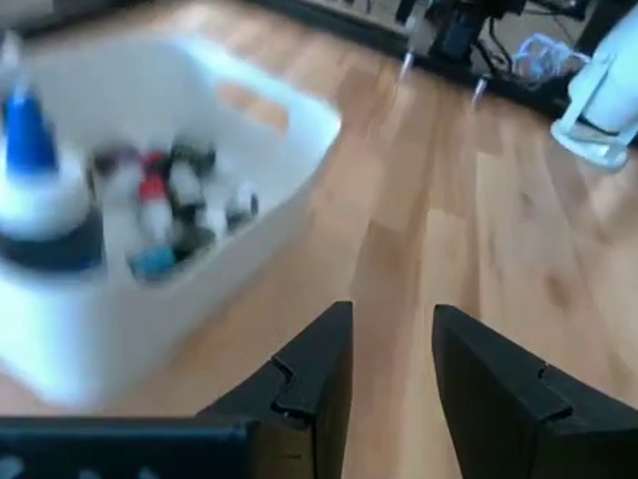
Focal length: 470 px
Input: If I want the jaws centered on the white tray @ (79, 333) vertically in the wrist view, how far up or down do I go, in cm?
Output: Down 2.4 cm
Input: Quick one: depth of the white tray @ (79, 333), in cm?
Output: Approximately 15.3 cm
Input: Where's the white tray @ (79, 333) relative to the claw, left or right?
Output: Left
